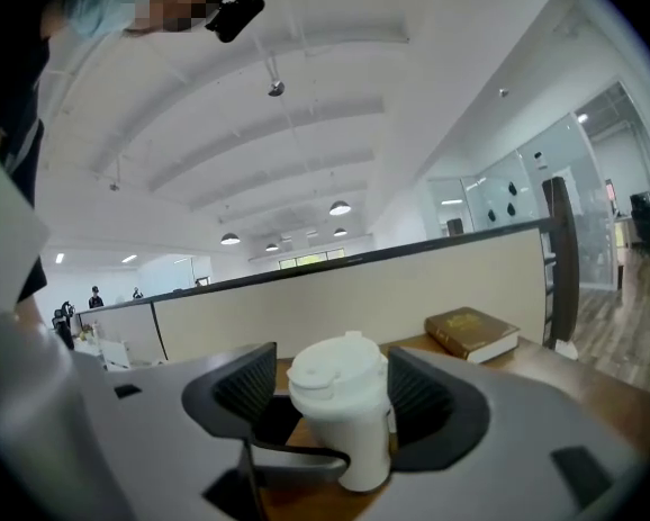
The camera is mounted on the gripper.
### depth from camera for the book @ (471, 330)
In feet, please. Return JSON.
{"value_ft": 1.0}

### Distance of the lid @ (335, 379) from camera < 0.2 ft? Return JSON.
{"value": false}

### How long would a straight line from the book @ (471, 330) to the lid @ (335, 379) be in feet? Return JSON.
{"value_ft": 1.4}

